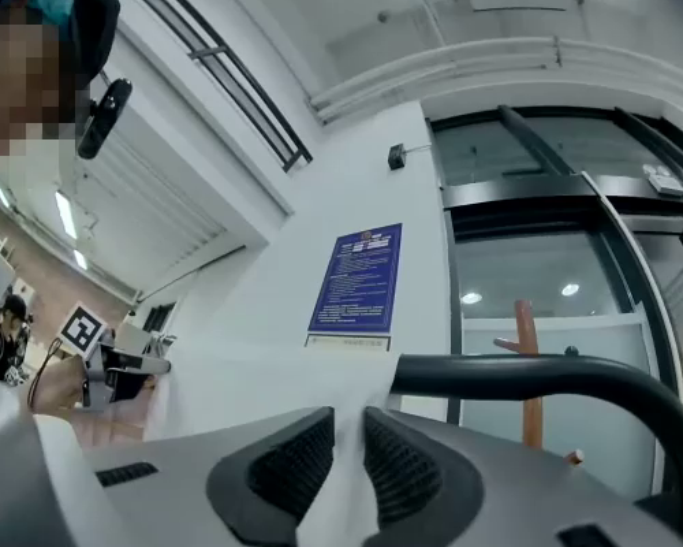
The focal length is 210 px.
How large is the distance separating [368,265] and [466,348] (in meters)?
0.52

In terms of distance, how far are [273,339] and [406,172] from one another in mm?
1024

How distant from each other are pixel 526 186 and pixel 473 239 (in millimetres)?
446

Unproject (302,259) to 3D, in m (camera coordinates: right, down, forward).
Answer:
(-0.188, -0.071, 1.002)

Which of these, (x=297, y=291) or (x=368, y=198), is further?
(x=368, y=198)

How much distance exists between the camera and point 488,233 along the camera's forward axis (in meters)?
1.03

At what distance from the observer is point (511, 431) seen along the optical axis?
451 millimetres

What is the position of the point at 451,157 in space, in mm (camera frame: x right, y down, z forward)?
(1048, -1160, 1787)

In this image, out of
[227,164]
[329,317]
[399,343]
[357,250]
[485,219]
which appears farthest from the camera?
[227,164]

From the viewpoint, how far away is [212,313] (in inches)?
48.82

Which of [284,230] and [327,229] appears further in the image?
[284,230]

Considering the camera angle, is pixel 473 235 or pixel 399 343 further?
pixel 473 235

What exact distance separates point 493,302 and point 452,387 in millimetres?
960

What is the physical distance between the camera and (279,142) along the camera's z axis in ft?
6.22

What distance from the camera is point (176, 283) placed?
2.40m

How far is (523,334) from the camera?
279 millimetres

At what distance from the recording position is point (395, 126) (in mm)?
1655

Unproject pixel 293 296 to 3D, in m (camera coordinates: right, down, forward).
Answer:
(-0.206, 0.093, 0.864)

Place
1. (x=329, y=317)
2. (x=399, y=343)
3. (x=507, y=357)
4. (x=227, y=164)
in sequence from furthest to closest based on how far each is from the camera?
(x=227, y=164), (x=329, y=317), (x=399, y=343), (x=507, y=357)

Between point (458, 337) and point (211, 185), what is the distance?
1438mm

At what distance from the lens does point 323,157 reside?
6.687 ft

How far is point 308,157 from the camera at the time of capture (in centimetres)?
218.5

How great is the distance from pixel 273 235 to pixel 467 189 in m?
1.26
